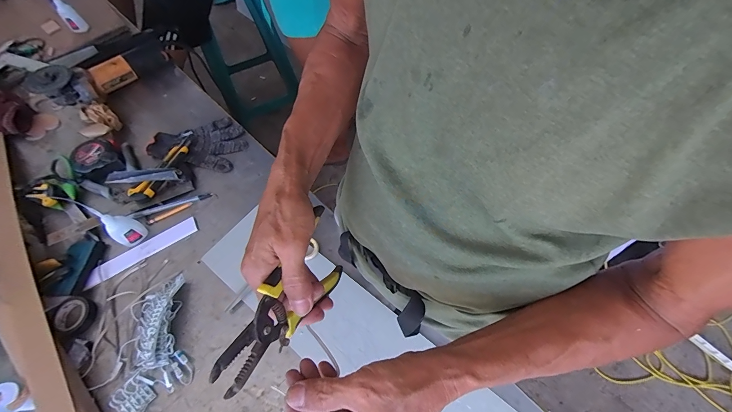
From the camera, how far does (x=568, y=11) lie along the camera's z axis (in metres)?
0.147

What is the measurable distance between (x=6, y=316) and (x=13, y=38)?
0.800m

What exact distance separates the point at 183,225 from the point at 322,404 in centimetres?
48.3

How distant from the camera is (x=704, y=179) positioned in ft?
0.553

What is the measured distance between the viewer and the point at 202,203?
630 mm

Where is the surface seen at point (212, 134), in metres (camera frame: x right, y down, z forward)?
(-0.333, -0.155, 0.705)

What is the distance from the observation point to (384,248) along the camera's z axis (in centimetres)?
34.2

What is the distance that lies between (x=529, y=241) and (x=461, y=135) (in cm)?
11.4

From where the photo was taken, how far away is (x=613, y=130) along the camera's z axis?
0.173 m

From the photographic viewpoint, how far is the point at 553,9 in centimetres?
14.9

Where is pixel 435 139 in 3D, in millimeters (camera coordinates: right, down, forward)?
(58, -56, 272)

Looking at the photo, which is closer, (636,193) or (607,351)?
(636,193)

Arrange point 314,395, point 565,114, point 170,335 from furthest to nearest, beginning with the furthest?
point 170,335
point 314,395
point 565,114

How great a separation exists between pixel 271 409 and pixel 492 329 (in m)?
0.344

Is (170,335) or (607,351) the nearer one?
(607,351)

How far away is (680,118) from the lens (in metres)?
0.152

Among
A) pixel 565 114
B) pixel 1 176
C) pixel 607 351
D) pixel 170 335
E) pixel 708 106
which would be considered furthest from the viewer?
pixel 1 176

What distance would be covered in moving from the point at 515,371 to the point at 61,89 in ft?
3.127

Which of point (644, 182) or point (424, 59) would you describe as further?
point (424, 59)

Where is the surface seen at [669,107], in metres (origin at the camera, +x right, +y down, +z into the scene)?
(0.143, -0.046, 0.153)

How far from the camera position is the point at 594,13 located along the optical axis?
143 millimetres

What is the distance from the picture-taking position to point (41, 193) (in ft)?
2.036
